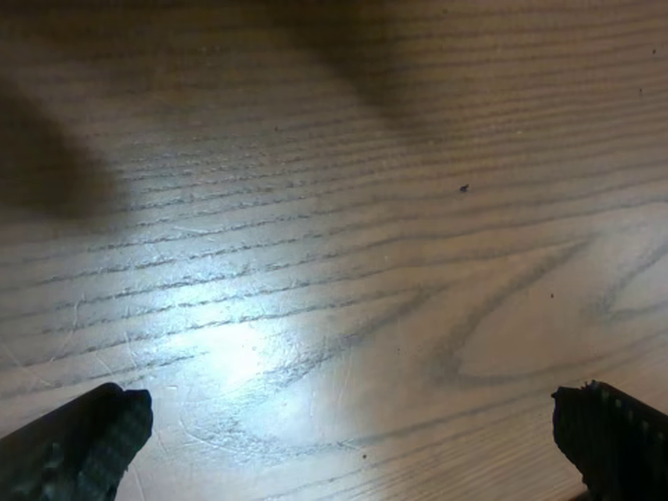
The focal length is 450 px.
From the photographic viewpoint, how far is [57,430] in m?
0.07

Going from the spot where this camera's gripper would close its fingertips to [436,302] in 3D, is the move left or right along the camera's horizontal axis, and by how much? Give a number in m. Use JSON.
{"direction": "right", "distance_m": 0.038}

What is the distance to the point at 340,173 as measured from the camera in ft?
0.49

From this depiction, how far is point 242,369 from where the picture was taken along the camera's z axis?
0.536 ft

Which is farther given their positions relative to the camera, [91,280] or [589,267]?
[589,267]

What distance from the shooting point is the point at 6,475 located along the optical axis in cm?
6.5

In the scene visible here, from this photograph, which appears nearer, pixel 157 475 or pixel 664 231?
pixel 157 475

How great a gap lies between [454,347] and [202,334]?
0.356 feet

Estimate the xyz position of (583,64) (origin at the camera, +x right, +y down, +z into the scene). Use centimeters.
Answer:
(9.6, -7.1, 16.7)

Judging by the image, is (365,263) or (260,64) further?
(365,263)

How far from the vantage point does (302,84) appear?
0.13 meters

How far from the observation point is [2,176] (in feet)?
0.38

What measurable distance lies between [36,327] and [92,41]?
8.1 cm

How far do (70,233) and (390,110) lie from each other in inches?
3.98

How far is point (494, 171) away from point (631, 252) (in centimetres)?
10.6

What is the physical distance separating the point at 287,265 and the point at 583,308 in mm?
160

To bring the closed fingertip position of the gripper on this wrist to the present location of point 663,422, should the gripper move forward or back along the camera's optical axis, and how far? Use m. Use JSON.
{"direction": "back", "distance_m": 0.025}

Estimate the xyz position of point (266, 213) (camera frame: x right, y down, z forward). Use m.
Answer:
(-0.021, -0.012, 0.145)

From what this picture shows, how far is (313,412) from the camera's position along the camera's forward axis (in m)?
0.18

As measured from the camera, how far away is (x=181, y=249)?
14.0 cm

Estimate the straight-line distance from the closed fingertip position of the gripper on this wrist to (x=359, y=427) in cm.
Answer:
11.0

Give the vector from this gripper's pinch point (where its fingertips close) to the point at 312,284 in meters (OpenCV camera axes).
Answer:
(-0.011, -0.022, 0.066)

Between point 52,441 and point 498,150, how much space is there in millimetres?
158

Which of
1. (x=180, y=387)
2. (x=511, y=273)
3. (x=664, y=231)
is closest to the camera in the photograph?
(x=180, y=387)

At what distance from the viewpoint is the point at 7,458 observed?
0.07 m

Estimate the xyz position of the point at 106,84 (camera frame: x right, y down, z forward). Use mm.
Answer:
(-57, -42, 117)

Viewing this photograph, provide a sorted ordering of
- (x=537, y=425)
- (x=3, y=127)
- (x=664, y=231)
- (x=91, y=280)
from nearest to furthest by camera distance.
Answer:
1. (x=3, y=127)
2. (x=91, y=280)
3. (x=664, y=231)
4. (x=537, y=425)
